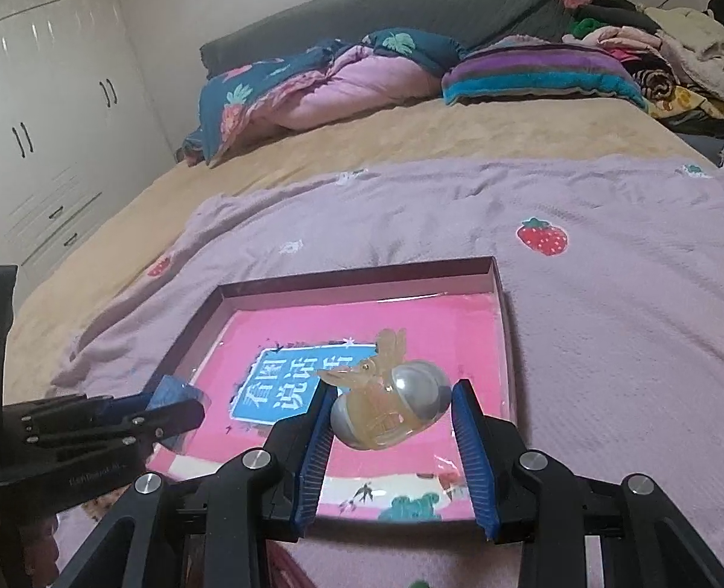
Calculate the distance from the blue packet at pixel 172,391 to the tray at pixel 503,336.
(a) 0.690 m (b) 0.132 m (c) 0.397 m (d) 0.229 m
(d) 0.229 m
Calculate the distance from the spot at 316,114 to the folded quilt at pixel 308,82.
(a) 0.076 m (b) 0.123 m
(b) 0.123 m
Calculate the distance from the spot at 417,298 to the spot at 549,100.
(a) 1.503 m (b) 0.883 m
(b) 0.883 m
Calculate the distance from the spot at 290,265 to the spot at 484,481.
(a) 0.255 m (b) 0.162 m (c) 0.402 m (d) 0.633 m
(c) 0.402 m
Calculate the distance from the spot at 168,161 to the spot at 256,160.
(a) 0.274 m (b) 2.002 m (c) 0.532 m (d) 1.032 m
(b) 2.002 m
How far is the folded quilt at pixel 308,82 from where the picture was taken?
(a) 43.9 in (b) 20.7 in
(a) 43.9 in
